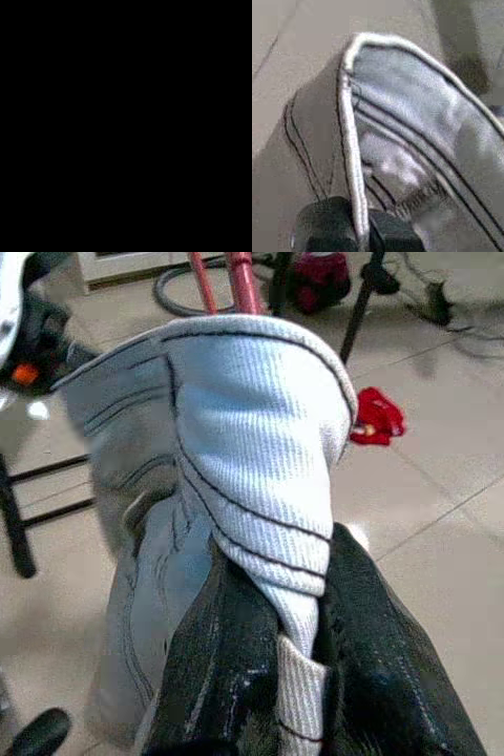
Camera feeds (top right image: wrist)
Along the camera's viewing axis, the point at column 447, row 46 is 1212 millimeters out.
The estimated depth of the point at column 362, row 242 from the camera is 77 millimeters.
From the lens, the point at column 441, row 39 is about 1205 millimeters away.
